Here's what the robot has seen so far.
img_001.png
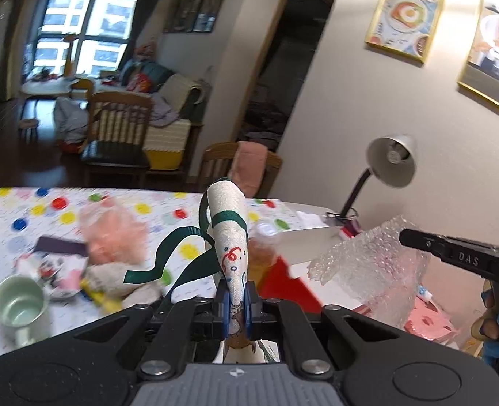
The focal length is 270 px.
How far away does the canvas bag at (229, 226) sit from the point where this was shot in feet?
0.5 feet
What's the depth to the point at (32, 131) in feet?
7.4 feet
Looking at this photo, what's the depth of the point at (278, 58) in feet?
13.3 feet
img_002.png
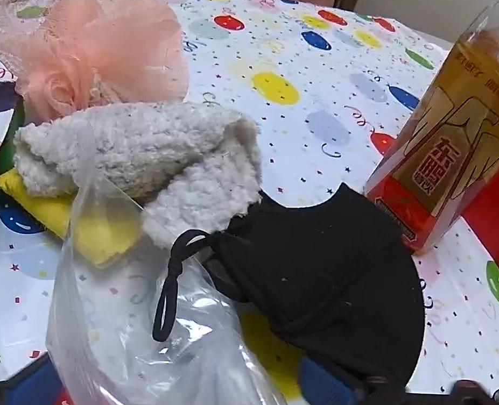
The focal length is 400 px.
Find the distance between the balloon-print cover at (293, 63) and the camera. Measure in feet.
1.3 feet
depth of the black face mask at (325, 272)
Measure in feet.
0.6 feet
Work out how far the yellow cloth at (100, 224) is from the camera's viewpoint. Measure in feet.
0.6 feet
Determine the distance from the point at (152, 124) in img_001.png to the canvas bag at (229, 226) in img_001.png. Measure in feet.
6.3 feet
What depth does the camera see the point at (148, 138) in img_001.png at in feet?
6.1 feet
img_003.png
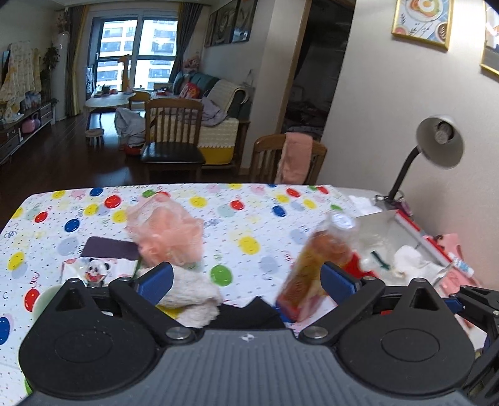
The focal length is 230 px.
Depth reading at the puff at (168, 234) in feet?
1.2 feet
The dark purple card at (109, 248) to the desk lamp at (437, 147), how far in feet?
2.5 feet
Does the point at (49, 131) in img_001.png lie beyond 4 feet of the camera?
yes
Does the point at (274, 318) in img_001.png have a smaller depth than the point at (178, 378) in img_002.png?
yes
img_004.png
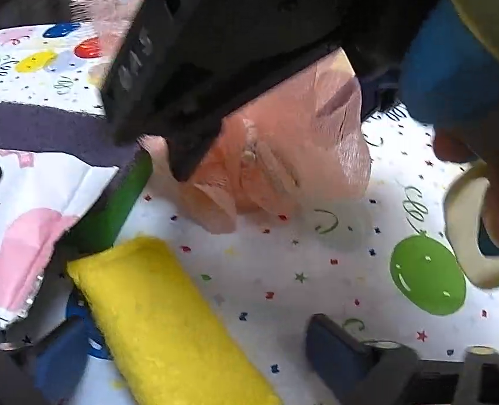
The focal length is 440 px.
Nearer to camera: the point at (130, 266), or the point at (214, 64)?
the point at (214, 64)
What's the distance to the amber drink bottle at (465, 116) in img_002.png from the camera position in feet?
0.7 feet
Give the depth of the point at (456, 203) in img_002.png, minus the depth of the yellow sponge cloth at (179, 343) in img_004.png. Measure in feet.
0.3 feet
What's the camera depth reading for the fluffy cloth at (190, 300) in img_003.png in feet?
0.9 feet
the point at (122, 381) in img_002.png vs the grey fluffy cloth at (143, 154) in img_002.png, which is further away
the grey fluffy cloth at (143, 154) in img_002.png
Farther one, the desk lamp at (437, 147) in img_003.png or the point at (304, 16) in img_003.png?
the point at (304, 16) in img_003.png
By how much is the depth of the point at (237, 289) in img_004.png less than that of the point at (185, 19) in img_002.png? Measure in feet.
0.8 feet
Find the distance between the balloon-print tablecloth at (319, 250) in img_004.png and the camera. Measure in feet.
0.6 feet
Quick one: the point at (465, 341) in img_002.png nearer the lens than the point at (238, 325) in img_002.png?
no
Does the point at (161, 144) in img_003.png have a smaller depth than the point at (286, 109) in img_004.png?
no
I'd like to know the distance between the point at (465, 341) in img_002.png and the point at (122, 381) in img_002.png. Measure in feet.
0.7 feet
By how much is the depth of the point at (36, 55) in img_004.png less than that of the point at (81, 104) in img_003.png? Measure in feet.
10.0 feet
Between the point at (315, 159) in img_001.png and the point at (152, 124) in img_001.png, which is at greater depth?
the point at (152, 124) in img_001.png
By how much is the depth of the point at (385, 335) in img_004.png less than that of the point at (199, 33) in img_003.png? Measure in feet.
10.8 feet
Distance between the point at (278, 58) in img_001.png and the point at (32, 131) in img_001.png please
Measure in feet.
12.2 feet
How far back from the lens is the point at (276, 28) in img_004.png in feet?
0.3 feet
